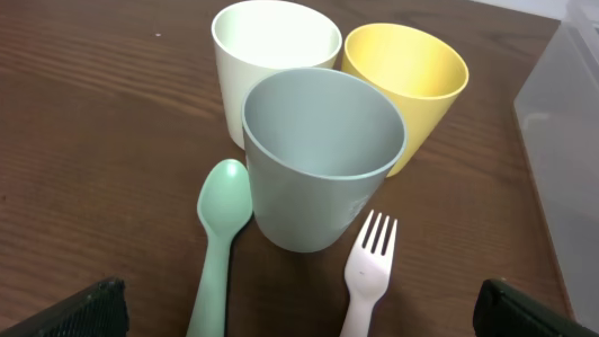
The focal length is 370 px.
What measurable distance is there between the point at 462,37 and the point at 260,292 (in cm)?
38.8

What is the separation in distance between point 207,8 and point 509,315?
40.1cm

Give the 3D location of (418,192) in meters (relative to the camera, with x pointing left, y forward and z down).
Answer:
(-0.084, 0.261, 0.017)

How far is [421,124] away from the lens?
20.9 centimetres

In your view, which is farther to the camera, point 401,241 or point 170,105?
point 170,105

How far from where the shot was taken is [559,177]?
25.0 centimetres

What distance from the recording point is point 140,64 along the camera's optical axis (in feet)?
1.020

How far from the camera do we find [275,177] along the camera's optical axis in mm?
156

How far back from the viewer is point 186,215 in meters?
0.221

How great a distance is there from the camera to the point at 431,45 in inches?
9.37

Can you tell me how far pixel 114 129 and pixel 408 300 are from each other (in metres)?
0.225

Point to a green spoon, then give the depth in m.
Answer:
[215, 260], 0.197 m

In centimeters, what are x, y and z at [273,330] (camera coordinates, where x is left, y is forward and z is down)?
(1.4, 18.4, 8.2)

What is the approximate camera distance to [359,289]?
0.199m

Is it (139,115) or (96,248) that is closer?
(96,248)

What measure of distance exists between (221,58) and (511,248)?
0.718 ft

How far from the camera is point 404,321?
0.649 feet
